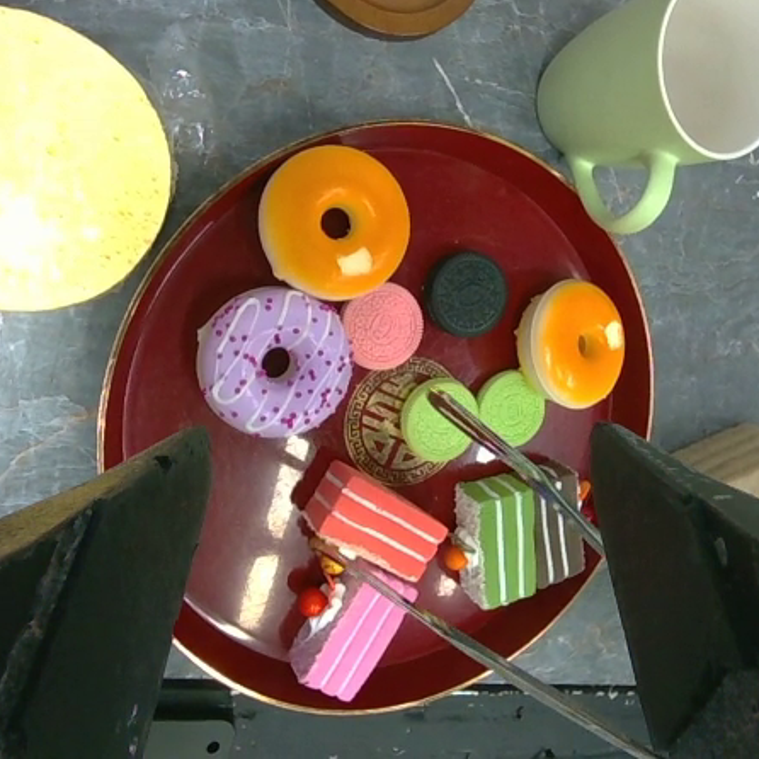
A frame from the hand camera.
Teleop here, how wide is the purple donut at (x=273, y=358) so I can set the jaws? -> Around 6.6 centimetres across.
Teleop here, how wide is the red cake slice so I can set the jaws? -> Around 3.4 centimetres across.
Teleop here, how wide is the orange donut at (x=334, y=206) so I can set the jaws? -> Around 6.7 centimetres across.
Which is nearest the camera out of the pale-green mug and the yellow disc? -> The yellow disc is nearer the lens.
